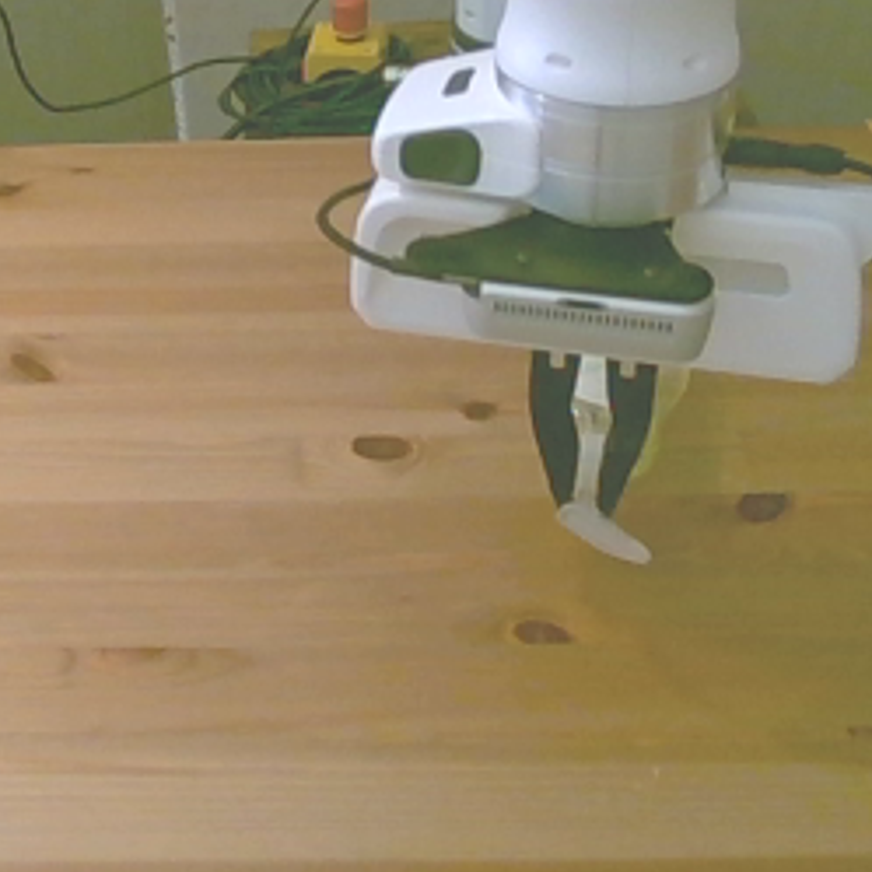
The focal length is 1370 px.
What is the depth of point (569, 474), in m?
0.605
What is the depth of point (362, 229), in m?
0.551
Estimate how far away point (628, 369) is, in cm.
56.6
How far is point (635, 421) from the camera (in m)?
0.579
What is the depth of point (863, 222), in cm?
50.9
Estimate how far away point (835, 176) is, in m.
0.501
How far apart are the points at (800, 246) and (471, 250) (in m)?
0.125
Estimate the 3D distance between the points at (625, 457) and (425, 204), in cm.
15.2
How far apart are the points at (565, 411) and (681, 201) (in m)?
0.130
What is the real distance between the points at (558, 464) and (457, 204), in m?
0.145
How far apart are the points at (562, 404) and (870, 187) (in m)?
0.156
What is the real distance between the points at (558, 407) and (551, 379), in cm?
1.5
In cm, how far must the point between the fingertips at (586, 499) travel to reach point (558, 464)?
3.3
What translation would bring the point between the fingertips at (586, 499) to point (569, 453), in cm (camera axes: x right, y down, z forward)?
-1.3, -2.5, -2.5
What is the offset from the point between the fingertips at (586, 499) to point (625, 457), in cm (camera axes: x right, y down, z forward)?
1.0, -2.4, -3.3
